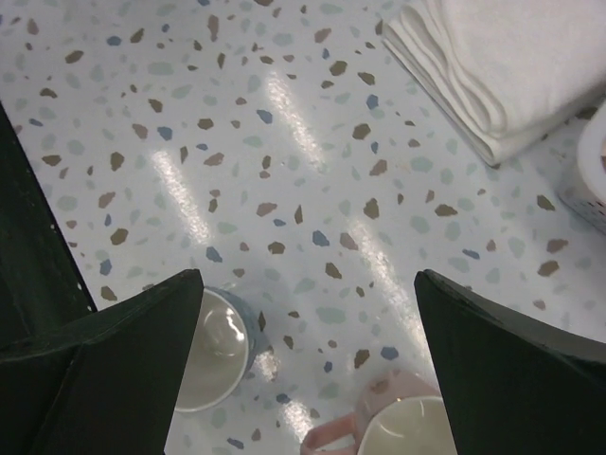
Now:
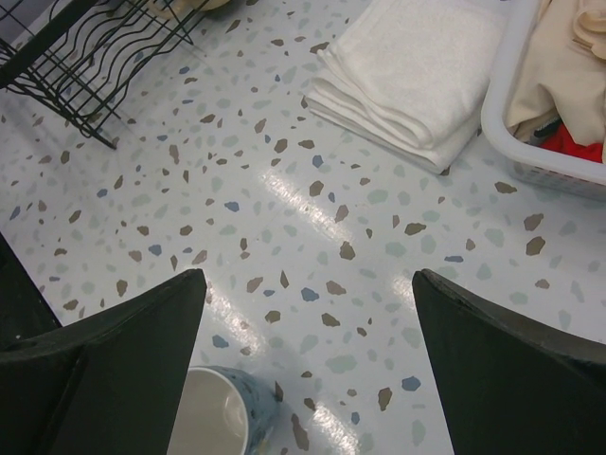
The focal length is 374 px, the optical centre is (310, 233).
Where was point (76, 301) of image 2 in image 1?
[58, 158]
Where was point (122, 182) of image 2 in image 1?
[142, 37]
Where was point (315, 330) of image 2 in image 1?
[315, 275]
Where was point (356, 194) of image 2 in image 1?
[400, 154]
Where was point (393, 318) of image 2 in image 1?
[394, 290]
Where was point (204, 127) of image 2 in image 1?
[256, 9]
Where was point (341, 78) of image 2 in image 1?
[434, 18]
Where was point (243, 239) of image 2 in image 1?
[268, 157]
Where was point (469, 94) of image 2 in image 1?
[558, 95]
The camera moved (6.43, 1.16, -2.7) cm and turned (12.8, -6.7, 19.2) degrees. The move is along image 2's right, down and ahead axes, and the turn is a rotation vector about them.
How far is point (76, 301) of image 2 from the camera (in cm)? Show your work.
Match in image 1: (58, 158)
Lens distortion: small
With the camera's turn undone = (58, 158) rotated by (-12.8, 6.7, -19.2) degrees = (119, 317)
Parallax in x = 119 - 76 = 43 px
Pixels from centre = 119 - 310 = -191 px
Depth = (focal length * move right - pixels from centre * move ahead) / parallax = (374 * 6.43 - (-191) * (-2.7)) / 43 = (2404.82 - 515.7) / 43 = 1889.12 / 43 = 43.9 cm
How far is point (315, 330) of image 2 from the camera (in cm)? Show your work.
Match in image 1: (315, 275)
Lens distortion: small
With the camera's turn undone = (315, 275) rotated by (-12.8, 6.7, -19.2) degrees = (389, 351)
Parallax in x = 389 - 315 = 74 px
Pixels from centre = 389 - 310 = 79 px
Depth = (focal length * move right - pixels from centre * move ahead) / parallax = (374 * 6.43 - 79 * (-2.7)) / 74 = (2404.82 - (-213.3)) / 74 = 2618.12 / 74 = 35.4 cm
